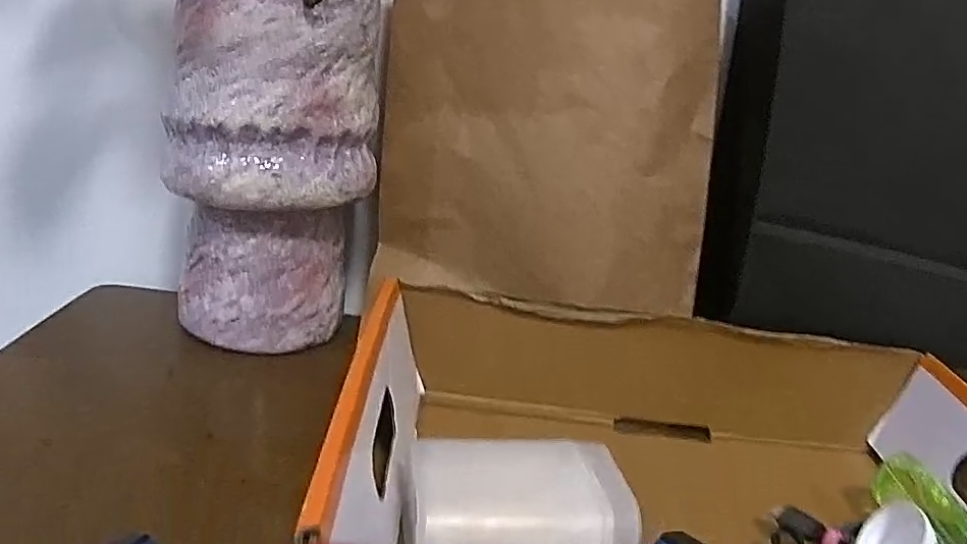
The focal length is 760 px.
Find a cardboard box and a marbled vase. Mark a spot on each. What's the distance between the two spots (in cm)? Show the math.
Cardboard box: at (718, 424), depth: about 41.4 cm
Marbled vase: at (271, 124), depth: about 39.2 cm
Offset across the image: about 30.1 cm
Depth offset = 41.4 - 39.2 = 2.2 cm
Straight-line distance = sqrt(offset across the image^2 + depth offset^2) = sqrt(30.1^2 + 2.2^2) = 30.2 cm
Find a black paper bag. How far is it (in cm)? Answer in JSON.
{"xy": [911, 120], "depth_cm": 35.2}
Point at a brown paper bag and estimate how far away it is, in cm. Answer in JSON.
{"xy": [549, 106], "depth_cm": 42.8}
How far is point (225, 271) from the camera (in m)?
0.445
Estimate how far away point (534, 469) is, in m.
0.290
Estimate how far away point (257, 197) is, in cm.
40.6
